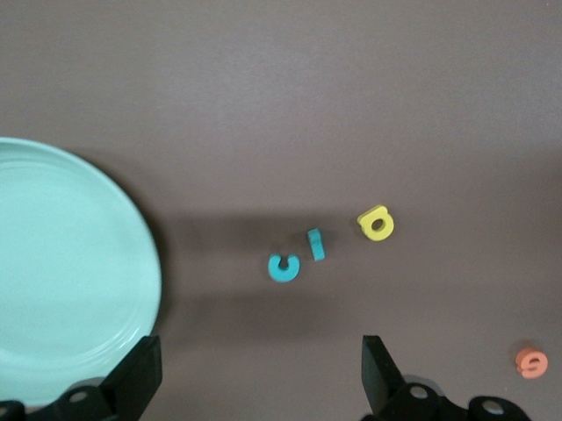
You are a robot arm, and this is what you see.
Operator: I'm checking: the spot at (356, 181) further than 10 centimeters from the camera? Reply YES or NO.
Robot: YES
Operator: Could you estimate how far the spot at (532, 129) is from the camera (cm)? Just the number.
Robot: 27.4
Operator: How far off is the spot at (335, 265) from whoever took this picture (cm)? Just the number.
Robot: 28.3
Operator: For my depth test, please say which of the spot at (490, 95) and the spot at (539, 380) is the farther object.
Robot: spot at (539, 380)
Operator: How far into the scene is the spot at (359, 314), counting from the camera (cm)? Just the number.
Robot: 29.2
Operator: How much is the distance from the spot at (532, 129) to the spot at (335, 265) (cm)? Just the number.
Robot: 19.5
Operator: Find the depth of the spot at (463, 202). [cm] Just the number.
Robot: 28.1
